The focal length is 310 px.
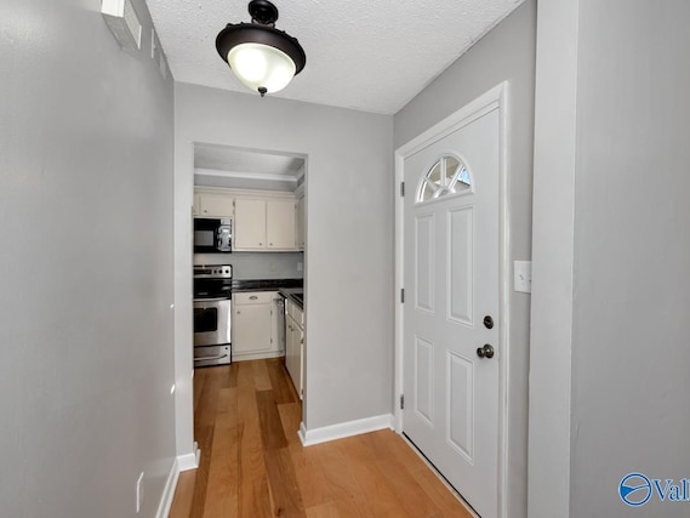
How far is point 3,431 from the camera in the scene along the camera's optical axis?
0.55m

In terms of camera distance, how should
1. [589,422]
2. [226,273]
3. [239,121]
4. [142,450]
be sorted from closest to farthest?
[589,422], [142,450], [239,121], [226,273]

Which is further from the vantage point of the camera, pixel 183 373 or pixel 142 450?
pixel 183 373

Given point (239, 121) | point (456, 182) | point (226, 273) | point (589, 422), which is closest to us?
point (589, 422)

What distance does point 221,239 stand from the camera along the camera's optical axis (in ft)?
12.9

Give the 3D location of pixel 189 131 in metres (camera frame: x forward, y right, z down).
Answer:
(1.97, -0.96, -0.80)

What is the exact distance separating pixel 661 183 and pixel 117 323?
1.96 m

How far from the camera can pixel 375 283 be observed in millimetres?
2344

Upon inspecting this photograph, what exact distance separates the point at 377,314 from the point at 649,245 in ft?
5.29

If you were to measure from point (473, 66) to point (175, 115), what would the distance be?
68.9 inches

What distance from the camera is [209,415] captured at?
2.59 m

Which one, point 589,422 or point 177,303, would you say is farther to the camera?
point 177,303

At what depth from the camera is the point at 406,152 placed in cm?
218

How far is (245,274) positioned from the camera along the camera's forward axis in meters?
4.44

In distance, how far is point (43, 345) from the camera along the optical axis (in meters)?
0.67

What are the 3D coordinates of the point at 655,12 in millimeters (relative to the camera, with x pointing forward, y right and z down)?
(1026, 1081, -854)

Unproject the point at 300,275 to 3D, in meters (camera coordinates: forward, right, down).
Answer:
(4.70, -0.66, 0.26)

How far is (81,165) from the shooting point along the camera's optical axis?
2.72ft

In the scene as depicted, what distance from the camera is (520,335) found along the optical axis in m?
1.30

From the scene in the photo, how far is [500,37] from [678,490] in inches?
79.7

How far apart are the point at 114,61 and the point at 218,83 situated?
1016 mm

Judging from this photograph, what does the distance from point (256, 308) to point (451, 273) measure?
9.57ft

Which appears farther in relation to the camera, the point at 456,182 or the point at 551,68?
the point at 456,182
